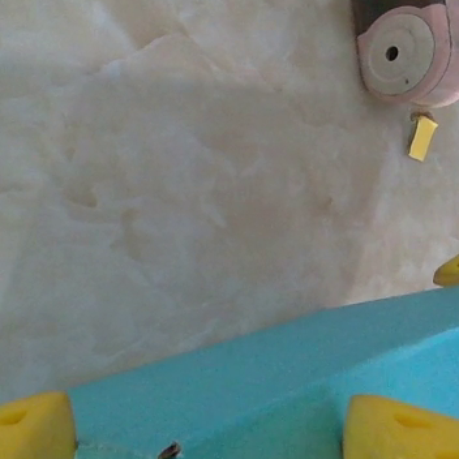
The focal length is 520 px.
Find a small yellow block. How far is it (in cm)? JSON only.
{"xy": [424, 133], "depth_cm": 36.5}
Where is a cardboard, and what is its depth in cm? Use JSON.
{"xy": [249, 407], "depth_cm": 8.9}
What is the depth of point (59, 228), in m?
0.198
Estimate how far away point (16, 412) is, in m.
0.082
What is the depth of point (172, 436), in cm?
8.3
